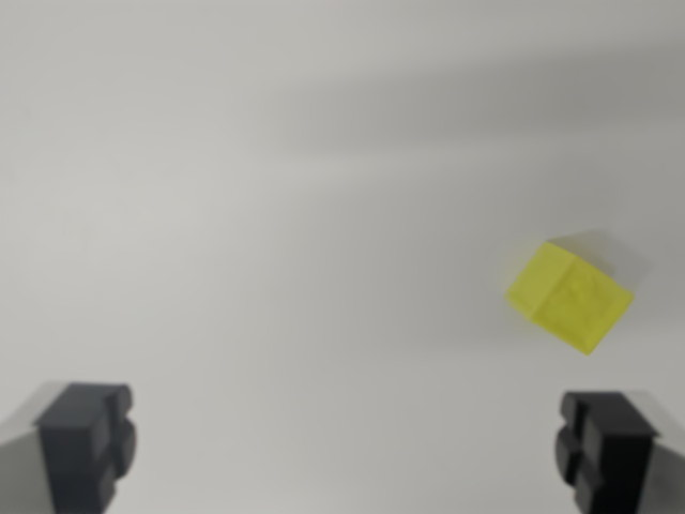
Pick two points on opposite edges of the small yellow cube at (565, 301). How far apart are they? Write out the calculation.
True span ≈ 5.4 cm
Edges: (547, 330), (590, 265)
Span in pixels = sqrt((590 - 547)^2 + (330 - 265)^2) = 78 px
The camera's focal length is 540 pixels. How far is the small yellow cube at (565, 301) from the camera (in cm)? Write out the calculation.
Distance = focal length * true span / span in pixels = 540 * 5.4 / 78 = 37.4 cm
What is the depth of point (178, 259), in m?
0.414
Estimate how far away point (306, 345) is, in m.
0.434
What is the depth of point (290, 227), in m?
0.411
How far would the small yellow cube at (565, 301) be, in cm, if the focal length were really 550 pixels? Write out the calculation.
Distance = focal length * true span / span in pixels = 550 * 5.4 / 78 = 38.1 cm
